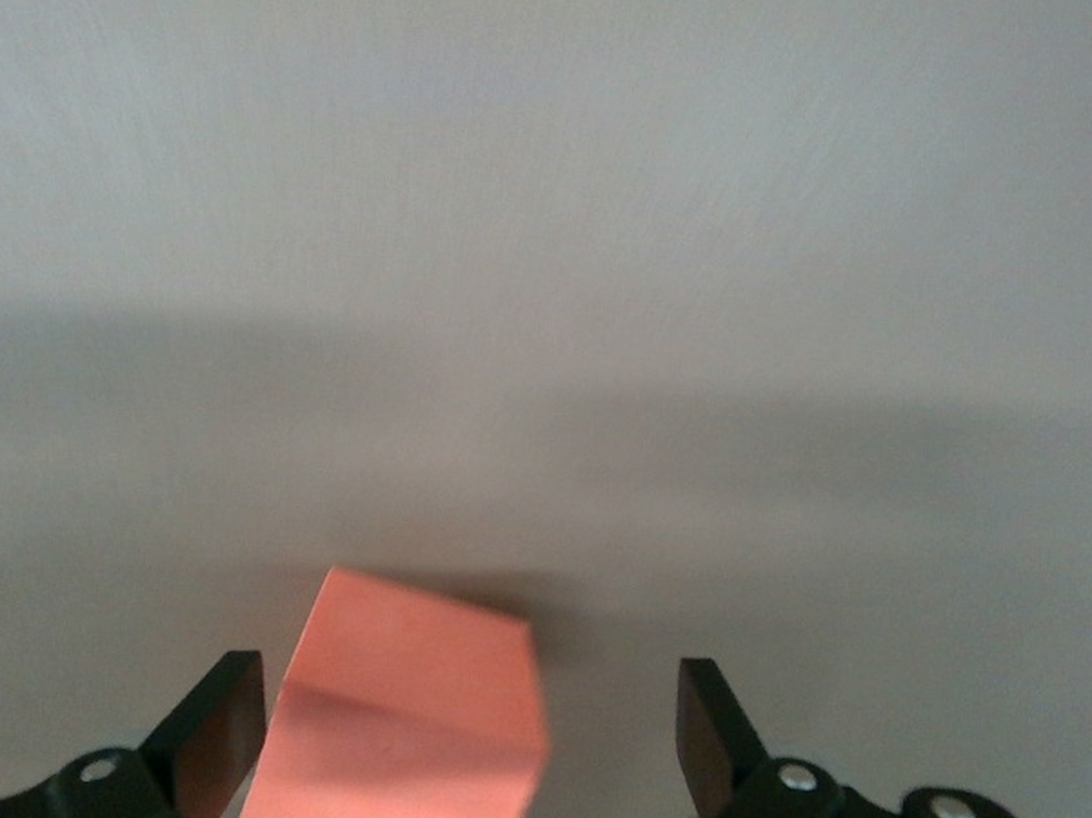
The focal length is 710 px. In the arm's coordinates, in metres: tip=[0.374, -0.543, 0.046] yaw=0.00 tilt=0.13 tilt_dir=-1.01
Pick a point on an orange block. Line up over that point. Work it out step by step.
Orange block: at (407, 737)
Spot straight below the gripper: (471, 652)
Error right in the image ≈ -0.015 m
Error up in the image ≈ -0.006 m
Image right, in the arm's axes = (cos(yaw), sin(yaw)) = (cos(0.00), sin(0.00)) = (1.000, 0.000)
Image up, in the arm's axes = (-sin(yaw), cos(yaw)) = (0.000, 1.000)
Move = error right · image right + error up · image up = -0.015 · (1.000, 0.000) + (-0.006) · (0.000, 1.000) = (-0.015, -0.006) m
Goal = tip + move = (0.374, -0.543) + (-0.015, -0.006) = (0.359, -0.549) m
Distance to move = √((-0.015)² + (-0.006)²) = 0.016 m
Lined up already (within 0.02 m)? 0.016 < 0.02, so yes
